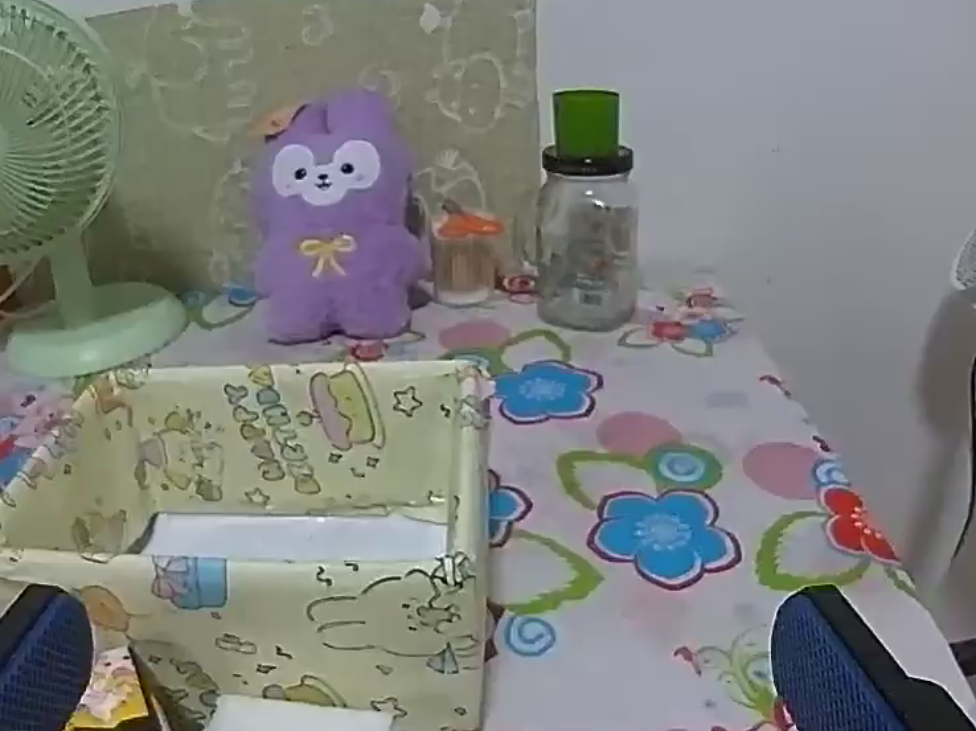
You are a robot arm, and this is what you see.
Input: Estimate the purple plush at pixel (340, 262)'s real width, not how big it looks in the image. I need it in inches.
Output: around 4.9 inches
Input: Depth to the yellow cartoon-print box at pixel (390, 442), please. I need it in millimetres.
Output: around 398 millimetres
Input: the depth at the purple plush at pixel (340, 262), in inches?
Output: around 24.9 inches
